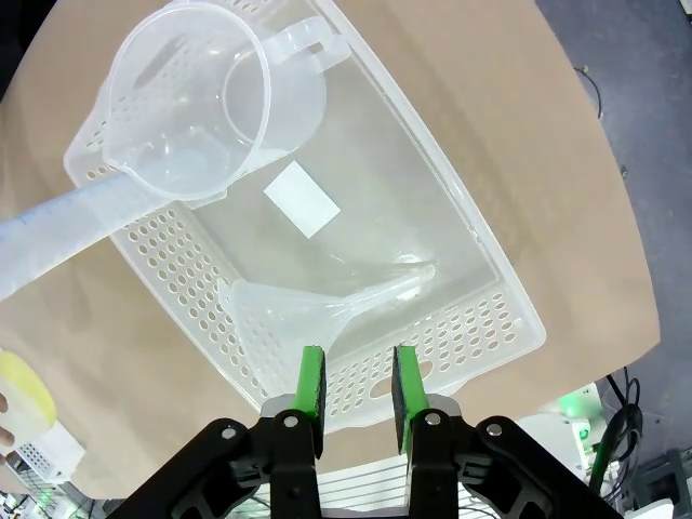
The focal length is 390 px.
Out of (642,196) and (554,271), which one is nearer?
(554,271)

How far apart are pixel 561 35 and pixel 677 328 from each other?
47.07 inches

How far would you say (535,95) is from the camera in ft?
0.743

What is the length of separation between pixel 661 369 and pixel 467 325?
1.630m

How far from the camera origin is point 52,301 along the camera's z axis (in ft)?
1.328

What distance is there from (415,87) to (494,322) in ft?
0.552

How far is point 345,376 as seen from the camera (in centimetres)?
31.8

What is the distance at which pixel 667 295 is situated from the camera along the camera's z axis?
1.119 m

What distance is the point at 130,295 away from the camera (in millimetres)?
366

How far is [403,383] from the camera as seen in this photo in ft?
0.418

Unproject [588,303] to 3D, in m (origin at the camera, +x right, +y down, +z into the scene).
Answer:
(0.196, 0.031, 0.276)

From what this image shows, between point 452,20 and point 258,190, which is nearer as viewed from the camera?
point 452,20

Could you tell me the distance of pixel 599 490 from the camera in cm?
38.5

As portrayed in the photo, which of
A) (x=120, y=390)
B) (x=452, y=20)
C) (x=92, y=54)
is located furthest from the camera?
(x=120, y=390)

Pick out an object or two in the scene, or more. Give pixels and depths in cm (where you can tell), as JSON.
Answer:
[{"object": "clear handled jug", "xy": [200, 103]}, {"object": "small white label", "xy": [301, 201], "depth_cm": 29.0}, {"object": "funnel", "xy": [308, 308], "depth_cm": 32.0}, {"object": "translucent cylinder", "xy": [65, 227]}, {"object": "brown table", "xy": [562, 162], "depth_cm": 24.0}, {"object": "white perforated basket", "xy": [465, 320], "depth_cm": 27.7}]

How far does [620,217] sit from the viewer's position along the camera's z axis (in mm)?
244

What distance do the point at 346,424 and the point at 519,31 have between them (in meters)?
0.303

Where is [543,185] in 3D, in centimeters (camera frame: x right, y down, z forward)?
(13.8, -5.7, 25.0)
